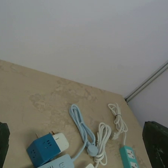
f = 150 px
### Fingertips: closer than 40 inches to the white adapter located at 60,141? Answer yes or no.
yes

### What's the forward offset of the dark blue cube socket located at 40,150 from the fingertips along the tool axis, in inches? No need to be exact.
7 inches along the approach axis.

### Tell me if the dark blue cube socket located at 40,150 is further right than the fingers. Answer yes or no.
no

